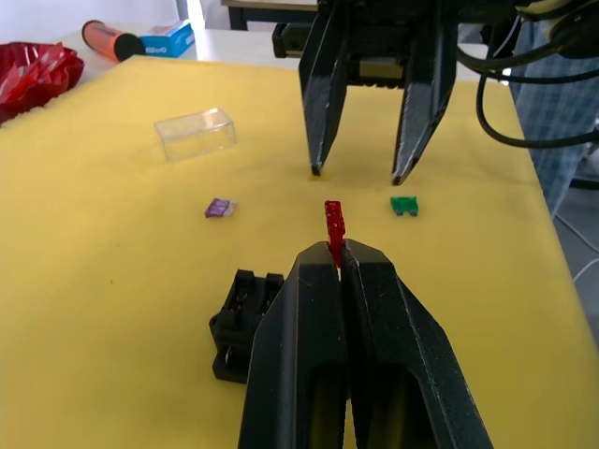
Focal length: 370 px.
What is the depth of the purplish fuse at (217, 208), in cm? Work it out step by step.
Real span: about 1.9 cm
Endpoints: (207, 208), (234, 208)
Span in the image = 234 - 207 = 27 px
Distance from the camera = focal length * real span / span in the image = 370 * 1.9 / 27 = 26.0 cm
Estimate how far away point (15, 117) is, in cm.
39.8
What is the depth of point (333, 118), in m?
0.13
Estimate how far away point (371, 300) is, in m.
0.07
